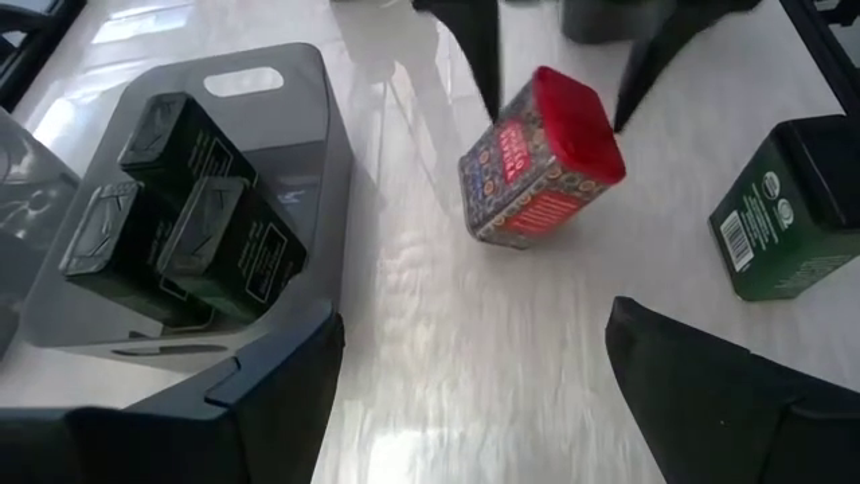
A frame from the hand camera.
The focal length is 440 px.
To grasp the red-capped tin @ (544, 167), what opening width is needed in cm? Tell me briefly.
Looks like 6.8 cm.
Say how far the red-capped tin @ (544, 167) is from the green tin @ (786, 202). Report lengths in cm. Tell me briefly.
About 10.9 cm.
longest dimension the red-capped tin @ (544, 167)
Report lengths in cm. Tell me briefly.
9.6 cm or so.
